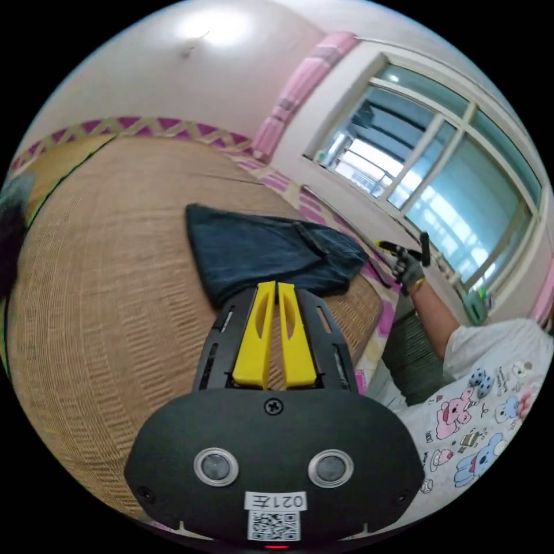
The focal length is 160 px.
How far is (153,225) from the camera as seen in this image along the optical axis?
26.6 cm

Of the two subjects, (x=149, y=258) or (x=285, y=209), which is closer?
(x=149, y=258)

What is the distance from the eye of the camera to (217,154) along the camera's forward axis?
39.04 inches

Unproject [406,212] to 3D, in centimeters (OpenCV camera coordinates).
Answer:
(107.2, -59.3, 106.2)

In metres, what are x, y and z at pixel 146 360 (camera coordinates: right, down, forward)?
(-0.154, 0.091, 0.138)

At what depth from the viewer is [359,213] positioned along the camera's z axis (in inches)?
47.70

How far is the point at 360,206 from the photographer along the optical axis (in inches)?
46.96

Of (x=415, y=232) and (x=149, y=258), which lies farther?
(x=415, y=232)

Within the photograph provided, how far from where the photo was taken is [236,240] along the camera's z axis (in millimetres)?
348

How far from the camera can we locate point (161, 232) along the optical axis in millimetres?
269

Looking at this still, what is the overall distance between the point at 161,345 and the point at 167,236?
0.700 ft

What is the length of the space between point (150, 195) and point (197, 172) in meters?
0.35

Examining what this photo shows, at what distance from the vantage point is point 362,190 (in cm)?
115.5

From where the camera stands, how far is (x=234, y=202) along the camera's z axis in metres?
0.50

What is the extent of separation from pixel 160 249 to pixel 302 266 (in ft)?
0.98

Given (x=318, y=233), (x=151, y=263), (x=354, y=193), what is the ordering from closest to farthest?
(x=151, y=263)
(x=318, y=233)
(x=354, y=193)

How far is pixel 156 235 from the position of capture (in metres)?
0.26

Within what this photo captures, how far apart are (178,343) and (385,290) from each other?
2.483ft

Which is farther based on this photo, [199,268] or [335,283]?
[335,283]

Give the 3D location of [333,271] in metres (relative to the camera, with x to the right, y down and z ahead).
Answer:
(0.146, -0.029, 0.429)

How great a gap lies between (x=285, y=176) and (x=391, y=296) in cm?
156.8

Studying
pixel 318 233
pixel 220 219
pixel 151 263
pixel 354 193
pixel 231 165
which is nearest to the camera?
pixel 151 263

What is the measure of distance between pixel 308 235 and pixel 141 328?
465 millimetres
